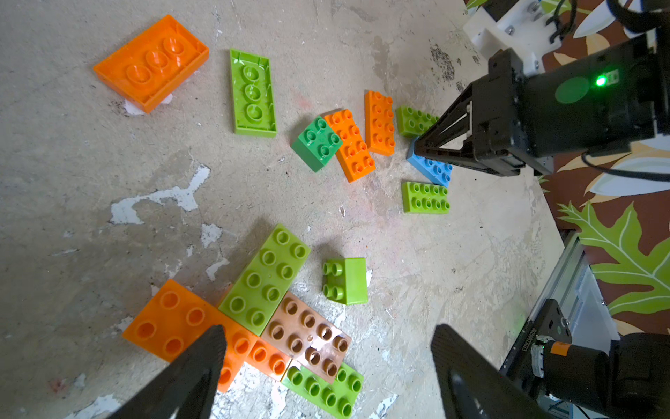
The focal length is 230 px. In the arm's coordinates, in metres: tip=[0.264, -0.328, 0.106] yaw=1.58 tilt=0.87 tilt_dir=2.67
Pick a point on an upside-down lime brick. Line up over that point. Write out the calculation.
Upside-down lime brick: pixel (252, 93)
Where the gripper would land: (279, 313)
Offset right in the picture ≈ -0.031 m
Offset up in the picture ≈ 0.158 m
Picture right, in the arm's axes = (cos(yaw), sin(yaw)) = (cos(1.58), sin(1.58)) = (-0.009, 1.000)
Picture up, in the arm's axes = (-sin(yaw), cos(yaw)) = (-1.000, -0.009)
Move = offset right · picture right + offset up · picture up = -0.031 · (-0.009, 1.000) + 0.158 · (-1.000, -0.009) = (-0.158, -0.032) m
New position = tip + move = (0.264, -0.328) + (-0.158, -0.032) = (0.106, -0.360) m
Distance to move = √((-0.158)² + (-0.032)²) = 0.161 m
Lined up before the move (within 0.02 m)? 0.161 ≥ 0.02, so no
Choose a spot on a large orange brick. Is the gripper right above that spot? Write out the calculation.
Large orange brick: pixel (175, 320)
Where the gripper would land: (279, 313)
Offset right in the picture ≈ -0.060 m
Offset up in the picture ≈ 0.002 m
Picture right, in the arm's axes = (cos(yaw), sin(yaw)) = (cos(1.58), sin(1.58)) = (-0.009, 1.000)
Picture up, in the arm's axes = (-sin(yaw), cos(yaw)) = (-1.000, -0.009)
Move = offset right · picture right + offset up · picture up = -0.060 · (-0.009, 1.000) + 0.002 · (-1.000, -0.009) = (-0.001, -0.060) m
New position = tip + move = (0.264, -0.328) + (-0.001, -0.060) = (0.263, -0.388) m
Distance to move = √((-0.001)² + (-0.060)²) = 0.060 m
Lined up (within 0.02 m)? 0.060 ≥ 0.02, so no
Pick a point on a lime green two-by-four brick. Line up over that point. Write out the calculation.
Lime green two-by-four brick: pixel (267, 279)
Where the gripper would land: (279, 313)
Offset right in the picture ≈ -0.010 m
Offset up in the picture ≈ 0.021 m
Picture right, in the arm's axes = (cos(yaw), sin(yaw)) = (cos(1.58), sin(1.58)) = (-0.009, 1.000)
Picture up, in the arm's axes = (-sin(yaw), cos(yaw)) = (-1.000, -0.009)
Move = offset right · picture right + offset up · picture up = -0.010 · (-0.009, 1.000) + 0.021 · (-1.000, -0.009) = (-0.021, -0.010) m
New position = tip + move = (0.264, -0.328) + (-0.021, -0.010) = (0.243, -0.338) m
Distance to move = √((-0.021)² + (-0.010)²) = 0.023 m
Lined up before the move (within 0.02 m)? 0.023 ≥ 0.02, so no
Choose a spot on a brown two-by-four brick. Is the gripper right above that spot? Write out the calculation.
Brown two-by-four brick: pixel (305, 336)
Where the gripper would land: (279, 313)
Offset right in the picture ≈ 0.020 m
Offset up in the picture ≈ -0.015 m
Picture right, in the arm's axes = (cos(yaw), sin(yaw)) = (cos(1.58), sin(1.58)) = (-0.009, 1.000)
Picture up, in the arm's axes = (-sin(yaw), cos(yaw)) = (-1.000, -0.009)
Move = offset right · picture right + offset up · picture up = 0.020 · (-0.009, 1.000) + (-0.015) · (-1.000, -0.009) = (0.015, 0.020) m
New position = tip + move = (0.264, -0.328) + (0.015, 0.020) = (0.279, -0.308) m
Distance to move = √(0.015² + 0.020²) = 0.025 m
Lined up (within 0.02 m)? 0.025 ≥ 0.02, so no
